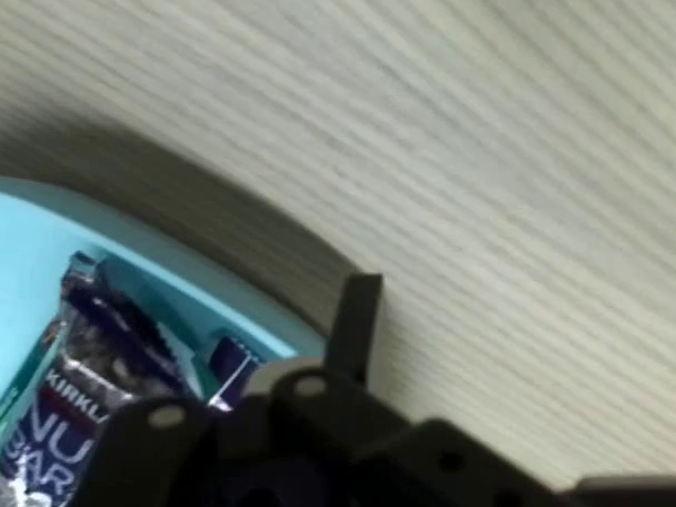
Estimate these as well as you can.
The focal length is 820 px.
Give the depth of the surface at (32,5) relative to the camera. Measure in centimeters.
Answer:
around 23.0 cm
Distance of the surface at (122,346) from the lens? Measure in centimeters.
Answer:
around 24.9 cm
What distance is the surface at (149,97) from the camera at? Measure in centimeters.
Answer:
around 23.5 cm
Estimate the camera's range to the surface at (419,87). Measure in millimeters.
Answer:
around 213 mm
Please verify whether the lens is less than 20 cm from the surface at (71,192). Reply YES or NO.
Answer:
NO
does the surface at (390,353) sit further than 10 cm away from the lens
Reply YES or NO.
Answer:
YES
